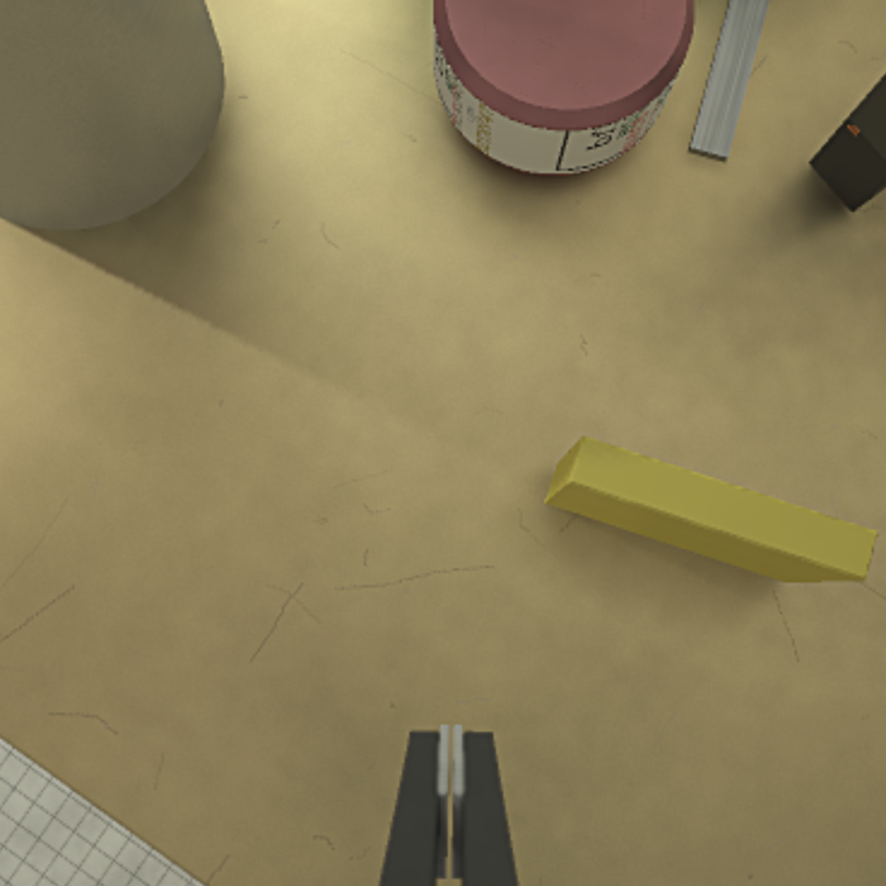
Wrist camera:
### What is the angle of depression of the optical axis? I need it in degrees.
79

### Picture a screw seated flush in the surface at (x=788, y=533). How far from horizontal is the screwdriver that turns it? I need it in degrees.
90

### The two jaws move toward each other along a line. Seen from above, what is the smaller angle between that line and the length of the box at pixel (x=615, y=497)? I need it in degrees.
17

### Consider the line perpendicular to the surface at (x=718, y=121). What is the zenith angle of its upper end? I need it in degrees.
0

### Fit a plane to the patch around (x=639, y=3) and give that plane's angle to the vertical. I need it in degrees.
90

